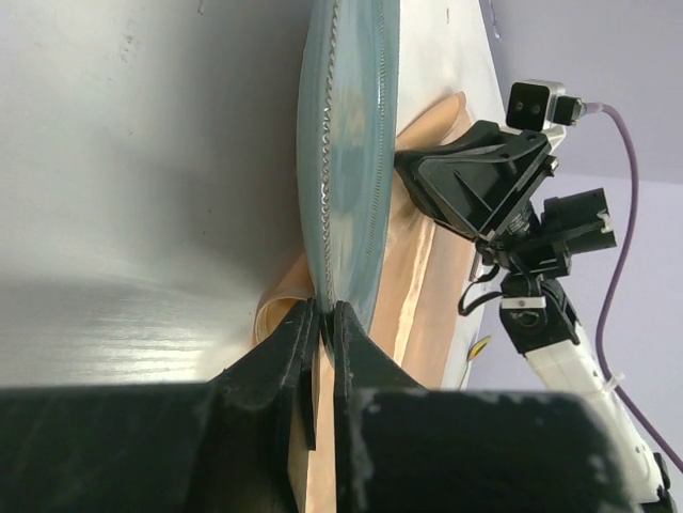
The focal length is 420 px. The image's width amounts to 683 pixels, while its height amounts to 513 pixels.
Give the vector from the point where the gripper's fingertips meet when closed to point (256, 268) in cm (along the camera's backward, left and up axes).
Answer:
(-5.7, 3.9, 1.2)

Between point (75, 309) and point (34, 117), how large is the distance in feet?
0.19

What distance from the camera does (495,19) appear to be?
0.52 metres

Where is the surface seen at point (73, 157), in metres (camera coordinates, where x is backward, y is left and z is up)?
(-0.123, 0.081, 0.031)

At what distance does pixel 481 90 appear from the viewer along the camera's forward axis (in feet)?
1.73

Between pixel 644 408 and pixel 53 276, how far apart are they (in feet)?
3.18

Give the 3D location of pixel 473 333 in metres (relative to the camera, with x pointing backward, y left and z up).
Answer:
(-0.820, -0.254, -0.144)

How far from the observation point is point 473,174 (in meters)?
0.33

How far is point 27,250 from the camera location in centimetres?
11.7

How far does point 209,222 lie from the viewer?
0.17m

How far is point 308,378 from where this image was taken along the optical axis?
86 millimetres

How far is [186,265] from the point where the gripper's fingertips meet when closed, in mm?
64

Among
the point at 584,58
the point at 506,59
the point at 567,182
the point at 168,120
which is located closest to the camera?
the point at 168,120

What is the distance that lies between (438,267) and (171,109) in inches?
15.30

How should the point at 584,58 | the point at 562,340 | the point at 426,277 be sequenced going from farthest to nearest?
1. the point at 584,58
2. the point at 426,277
3. the point at 562,340

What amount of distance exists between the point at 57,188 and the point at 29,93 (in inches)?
1.02

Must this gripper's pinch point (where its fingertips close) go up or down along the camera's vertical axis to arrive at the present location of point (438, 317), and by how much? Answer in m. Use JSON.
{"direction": "down", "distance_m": 0.057}

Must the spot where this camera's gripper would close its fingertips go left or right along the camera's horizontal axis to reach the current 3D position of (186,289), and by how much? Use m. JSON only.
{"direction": "left", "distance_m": 0.060}

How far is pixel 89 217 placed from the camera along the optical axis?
0.428ft

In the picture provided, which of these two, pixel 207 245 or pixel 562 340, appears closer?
pixel 207 245

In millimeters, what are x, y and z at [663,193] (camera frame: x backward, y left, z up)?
(-828, -646, 136)

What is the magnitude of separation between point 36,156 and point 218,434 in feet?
0.38

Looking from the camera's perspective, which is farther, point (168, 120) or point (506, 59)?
point (506, 59)

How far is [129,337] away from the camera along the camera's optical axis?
0.15 metres

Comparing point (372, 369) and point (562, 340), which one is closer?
point (372, 369)

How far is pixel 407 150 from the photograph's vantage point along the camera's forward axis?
31.9 cm

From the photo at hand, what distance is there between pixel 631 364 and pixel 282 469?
95.1cm
